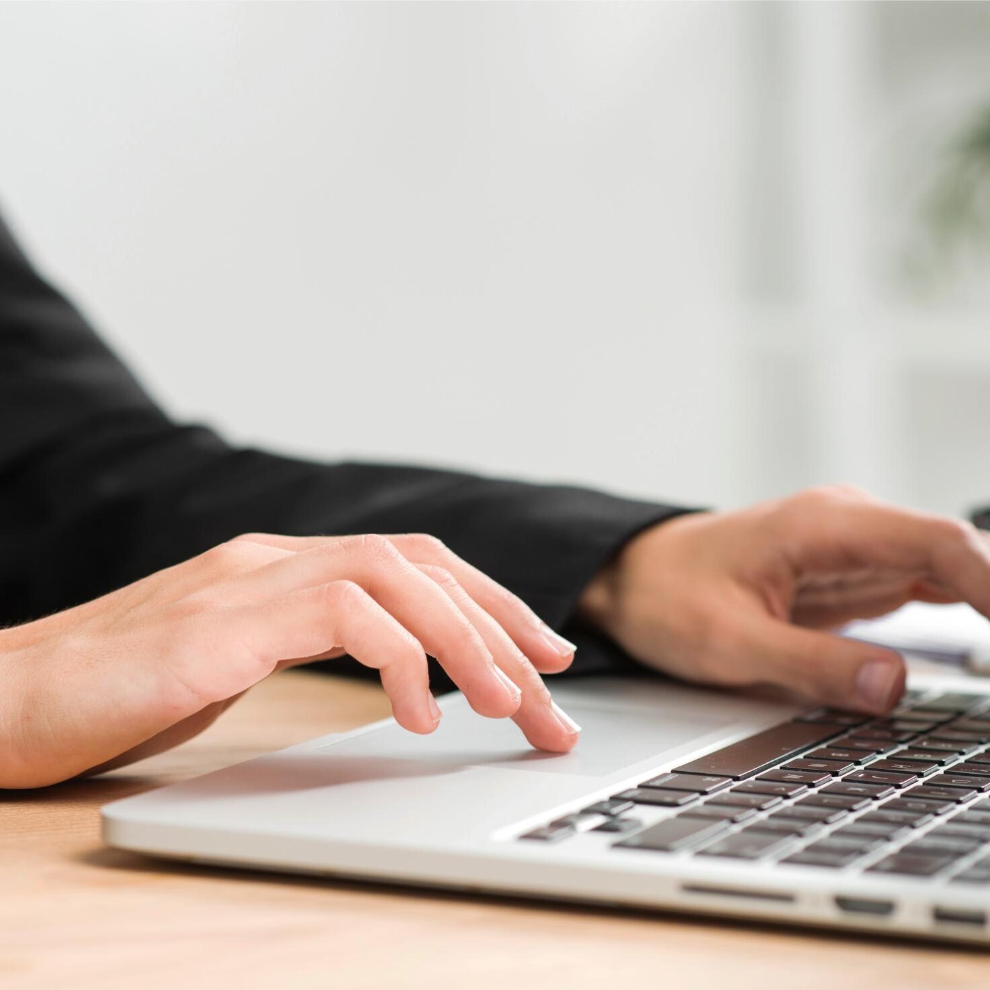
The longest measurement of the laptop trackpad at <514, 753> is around 12 centimeters.
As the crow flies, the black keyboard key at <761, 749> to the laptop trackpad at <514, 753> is 7 centimeters.
